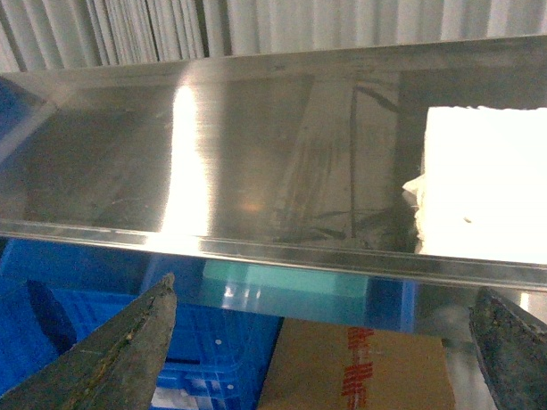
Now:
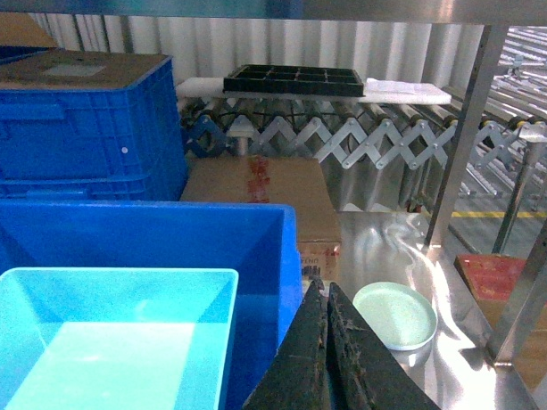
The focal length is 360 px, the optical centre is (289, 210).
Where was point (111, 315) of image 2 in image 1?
out of view
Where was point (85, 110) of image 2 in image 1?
[181, 306]
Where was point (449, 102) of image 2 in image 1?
out of view
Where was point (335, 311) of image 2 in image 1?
on the gripper
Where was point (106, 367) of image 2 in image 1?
out of view
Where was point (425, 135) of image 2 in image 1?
out of view
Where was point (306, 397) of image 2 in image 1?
on the gripper
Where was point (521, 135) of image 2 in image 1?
out of view
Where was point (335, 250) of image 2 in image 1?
out of view
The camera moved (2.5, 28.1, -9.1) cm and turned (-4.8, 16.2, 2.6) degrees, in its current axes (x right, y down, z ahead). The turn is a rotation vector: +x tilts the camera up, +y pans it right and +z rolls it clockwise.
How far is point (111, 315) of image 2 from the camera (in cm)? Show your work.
In image 1: out of view, so can't triangulate
Estimated depth: about 53.2 cm
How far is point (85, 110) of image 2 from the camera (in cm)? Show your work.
In image 1: (181, 306)
Lens distortion: small
Corrected for the turn = (181, 306) rotated by (4.8, -16.2, -2.6) degrees = (65, 293)
Disparity in y = 293 - 110 = 183 px
Pixels from centre = 293 - 210 = 83 px
Depth = (focal length * move down - pixels from centre * move ahead) / disparity = (360 * 28.1 - 83 * (-9.1)) / 183 = (10116 - (-755.3)) / 183 = 10871.3 / 183 = 59.4 cm
